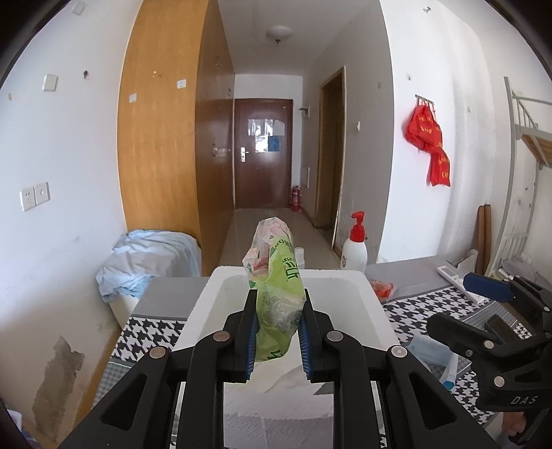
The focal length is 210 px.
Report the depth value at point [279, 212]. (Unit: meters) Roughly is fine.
3.71 meters

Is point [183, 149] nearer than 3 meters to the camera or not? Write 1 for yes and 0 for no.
1

